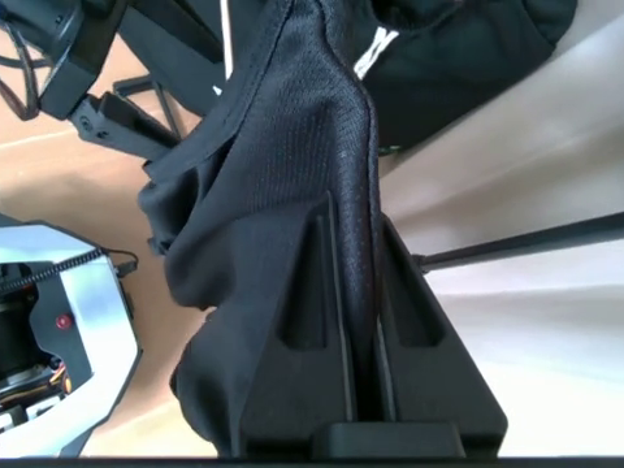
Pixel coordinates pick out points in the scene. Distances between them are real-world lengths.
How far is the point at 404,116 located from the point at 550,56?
7.78 inches

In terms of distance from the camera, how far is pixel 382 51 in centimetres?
46.5

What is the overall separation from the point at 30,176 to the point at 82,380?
0.544m

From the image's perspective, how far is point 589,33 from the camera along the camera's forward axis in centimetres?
40.4

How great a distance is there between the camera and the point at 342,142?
4.11 inches

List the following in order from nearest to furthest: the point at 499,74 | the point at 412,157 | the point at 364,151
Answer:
the point at 364,151
the point at 499,74
the point at 412,157

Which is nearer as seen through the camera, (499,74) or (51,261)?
(499,74)

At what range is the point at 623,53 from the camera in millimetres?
392

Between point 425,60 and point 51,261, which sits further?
point 51,261

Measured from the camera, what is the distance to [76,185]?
1.078 m

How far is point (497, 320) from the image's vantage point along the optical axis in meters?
0.725

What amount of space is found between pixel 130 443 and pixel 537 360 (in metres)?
0.912

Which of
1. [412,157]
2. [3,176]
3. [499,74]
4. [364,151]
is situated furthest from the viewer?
[3,176]

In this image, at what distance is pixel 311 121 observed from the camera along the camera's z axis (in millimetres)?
114

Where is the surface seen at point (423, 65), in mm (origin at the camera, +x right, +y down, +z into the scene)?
(128, -193, 479)

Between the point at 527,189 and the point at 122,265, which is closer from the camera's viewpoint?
the point at 527,189

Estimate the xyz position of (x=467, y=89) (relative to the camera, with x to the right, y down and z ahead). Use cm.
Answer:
(18.7, -17.5, 50.2)

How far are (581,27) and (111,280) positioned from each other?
88.8 cm

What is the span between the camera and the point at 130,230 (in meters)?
1.108

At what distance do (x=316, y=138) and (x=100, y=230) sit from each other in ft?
3.650

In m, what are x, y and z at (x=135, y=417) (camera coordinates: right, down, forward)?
(-0.425, 0.444, 1.002)

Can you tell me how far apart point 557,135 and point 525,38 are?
14.3 centimetres

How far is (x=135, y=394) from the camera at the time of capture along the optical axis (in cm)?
100.7
